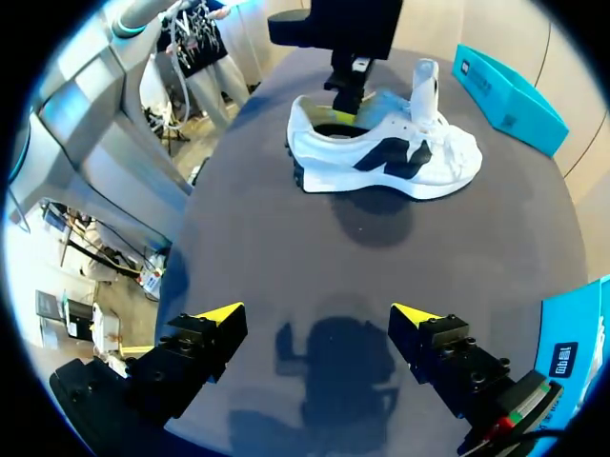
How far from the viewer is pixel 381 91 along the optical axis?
0.621 ft

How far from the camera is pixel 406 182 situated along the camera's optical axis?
237mm

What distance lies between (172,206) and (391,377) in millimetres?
725

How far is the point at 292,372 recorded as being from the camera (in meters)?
0.192

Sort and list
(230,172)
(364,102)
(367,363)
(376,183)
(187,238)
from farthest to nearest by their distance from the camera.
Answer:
(230,172) > (187,238) > (376,183) > (364,102) > (367,363)

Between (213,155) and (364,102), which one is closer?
(364,102)

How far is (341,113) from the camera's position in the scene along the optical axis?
217mm

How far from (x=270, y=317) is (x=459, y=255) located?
0.834 ft

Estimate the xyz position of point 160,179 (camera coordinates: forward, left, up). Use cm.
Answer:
(46.0, 48.5, 16.9)

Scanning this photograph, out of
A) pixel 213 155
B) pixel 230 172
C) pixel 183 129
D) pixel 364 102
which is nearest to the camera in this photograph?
pixel 364 102

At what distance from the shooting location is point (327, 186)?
0.872 ft

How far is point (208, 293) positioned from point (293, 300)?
125 mm

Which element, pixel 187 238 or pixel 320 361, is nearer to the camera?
pixel 320 361

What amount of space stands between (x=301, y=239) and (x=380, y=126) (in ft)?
0.537

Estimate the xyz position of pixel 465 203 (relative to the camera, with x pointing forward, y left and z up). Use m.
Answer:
(0.241, -0.222, 0.047)

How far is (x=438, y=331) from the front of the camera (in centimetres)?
6.9

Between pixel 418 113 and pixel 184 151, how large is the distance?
2259 millimetres

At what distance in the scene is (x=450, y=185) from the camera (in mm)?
225

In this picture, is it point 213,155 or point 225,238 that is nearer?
point 225,238

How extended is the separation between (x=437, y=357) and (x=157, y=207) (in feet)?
2.365

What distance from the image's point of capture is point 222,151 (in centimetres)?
35.0

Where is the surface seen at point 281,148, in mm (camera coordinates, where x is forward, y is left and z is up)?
(325, 64, 151)

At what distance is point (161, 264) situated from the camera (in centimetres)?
74.2
